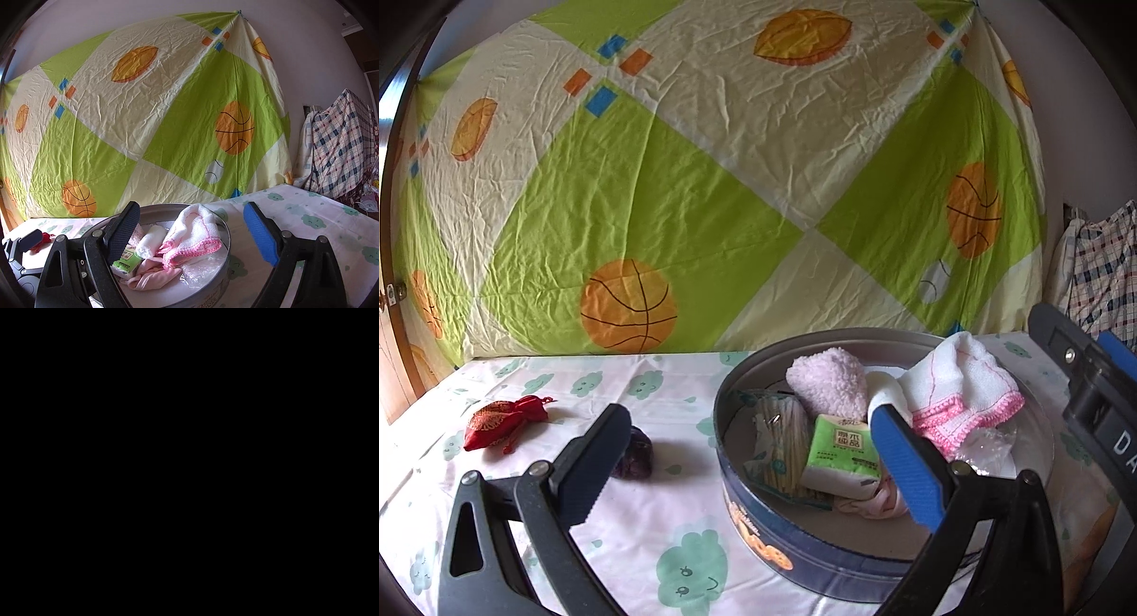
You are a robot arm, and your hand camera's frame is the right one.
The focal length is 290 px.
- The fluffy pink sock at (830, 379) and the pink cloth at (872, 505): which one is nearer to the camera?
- the pink cloth
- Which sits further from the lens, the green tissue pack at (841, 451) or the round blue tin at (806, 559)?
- The more distant is the green tissue pack.
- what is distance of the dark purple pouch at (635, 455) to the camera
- Maybe 19.6 cm.
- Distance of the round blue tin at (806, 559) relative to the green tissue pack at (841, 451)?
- About 8.3 cm apart.
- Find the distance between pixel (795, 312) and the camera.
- It's roughly 40.7 cm from the lens.
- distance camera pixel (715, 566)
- About 13.1 cm.
